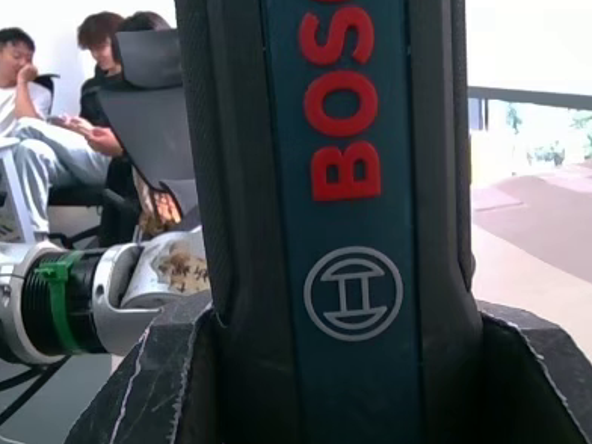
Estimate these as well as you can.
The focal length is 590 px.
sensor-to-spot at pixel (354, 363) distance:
3in
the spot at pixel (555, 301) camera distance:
19in
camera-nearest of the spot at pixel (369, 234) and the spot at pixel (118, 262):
the spot at pixel (369, 234)
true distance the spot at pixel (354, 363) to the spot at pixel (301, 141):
1in
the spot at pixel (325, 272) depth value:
3in
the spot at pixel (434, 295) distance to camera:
3in
